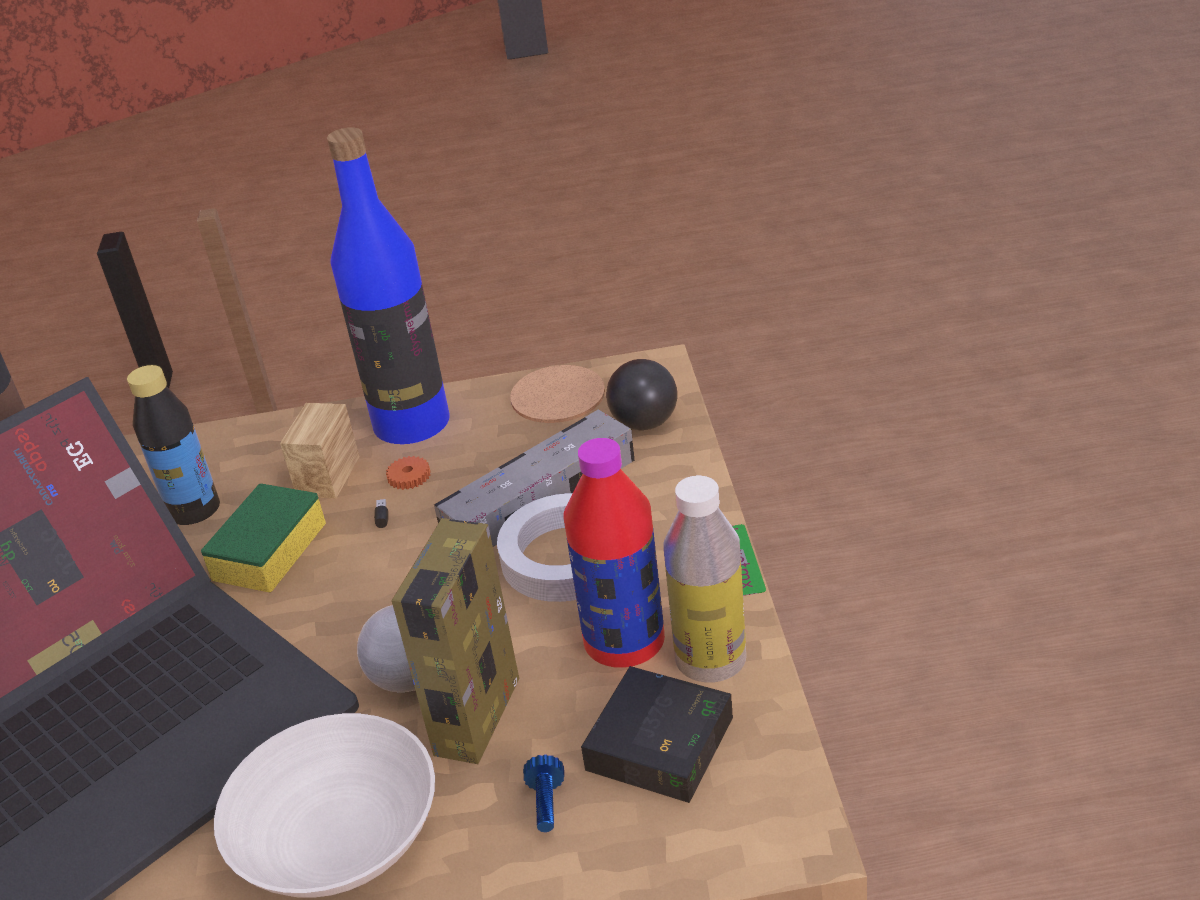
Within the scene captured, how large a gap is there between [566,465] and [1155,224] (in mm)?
2144

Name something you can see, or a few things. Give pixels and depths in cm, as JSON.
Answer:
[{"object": "coaster", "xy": [557, 393], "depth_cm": 135.7}, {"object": "plug", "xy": [381, 514], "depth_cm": 122.0}]

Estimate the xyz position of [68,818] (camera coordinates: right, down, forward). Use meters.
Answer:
(-0.378, 0.262, 0.983)

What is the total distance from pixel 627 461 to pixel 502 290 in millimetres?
1781

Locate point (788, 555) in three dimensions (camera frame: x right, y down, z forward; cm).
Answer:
(30.2, 16.9, 221.4)

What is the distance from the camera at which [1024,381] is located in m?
2.52

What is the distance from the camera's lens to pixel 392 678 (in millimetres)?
1026

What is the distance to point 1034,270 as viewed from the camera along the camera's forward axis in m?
2.82

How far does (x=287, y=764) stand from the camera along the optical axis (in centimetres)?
98.5

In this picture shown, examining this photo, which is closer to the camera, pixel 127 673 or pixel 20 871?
pixel 20 871

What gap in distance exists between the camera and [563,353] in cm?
276.1

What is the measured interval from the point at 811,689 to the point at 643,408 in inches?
33.88

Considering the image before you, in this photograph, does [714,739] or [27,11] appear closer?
[714,739]

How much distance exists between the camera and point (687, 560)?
96.9 cm

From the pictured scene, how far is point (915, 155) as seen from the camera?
10.785ft

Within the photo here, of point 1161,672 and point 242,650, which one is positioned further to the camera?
point 1161,672

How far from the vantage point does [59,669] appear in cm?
110.2

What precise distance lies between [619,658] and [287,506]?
13.53 inches
